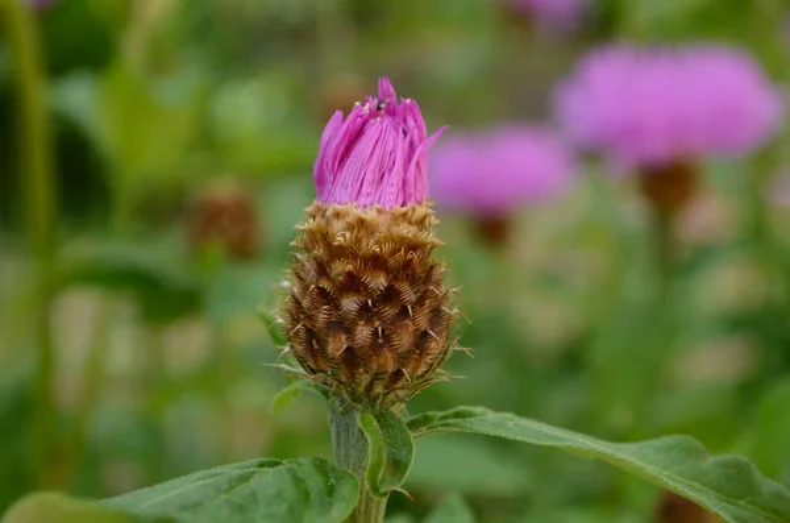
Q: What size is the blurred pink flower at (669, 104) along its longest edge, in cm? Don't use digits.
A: five centimetres
